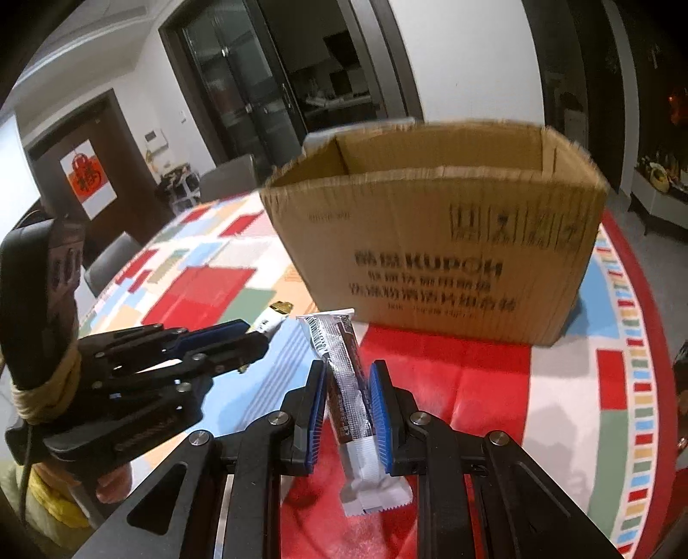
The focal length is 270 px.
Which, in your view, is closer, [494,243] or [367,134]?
[494,243]

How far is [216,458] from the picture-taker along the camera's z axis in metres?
0.062

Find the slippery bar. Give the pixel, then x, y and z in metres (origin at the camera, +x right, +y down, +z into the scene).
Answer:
(344, 379), at (-0.002, 0.037, 0.114)

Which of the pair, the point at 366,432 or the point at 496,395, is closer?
the point at 366,432

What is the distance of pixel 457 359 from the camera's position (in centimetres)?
20.6

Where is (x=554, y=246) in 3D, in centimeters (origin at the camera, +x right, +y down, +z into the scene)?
(11.7, -2.8, 11.5)

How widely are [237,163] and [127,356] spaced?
884 mm

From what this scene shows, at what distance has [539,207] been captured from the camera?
4.10 inches

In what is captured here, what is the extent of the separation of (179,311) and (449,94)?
1288 millimetres

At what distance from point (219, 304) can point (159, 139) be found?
238.1 centimetres

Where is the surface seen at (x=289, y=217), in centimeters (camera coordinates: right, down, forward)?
(-4.3, -5.7, 18.5)

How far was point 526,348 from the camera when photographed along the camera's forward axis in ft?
0.617

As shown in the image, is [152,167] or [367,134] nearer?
[367,134]

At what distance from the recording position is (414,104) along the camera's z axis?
982 millimetres

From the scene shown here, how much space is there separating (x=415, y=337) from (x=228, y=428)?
7.85 inches

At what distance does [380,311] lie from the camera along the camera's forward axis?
23.2 centimetres

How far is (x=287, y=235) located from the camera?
20.1 centimetres

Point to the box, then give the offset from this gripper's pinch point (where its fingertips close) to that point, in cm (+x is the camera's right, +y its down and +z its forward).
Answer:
(434, 241), offset (5.1, -6.9, 2.2)

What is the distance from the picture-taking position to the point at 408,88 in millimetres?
924
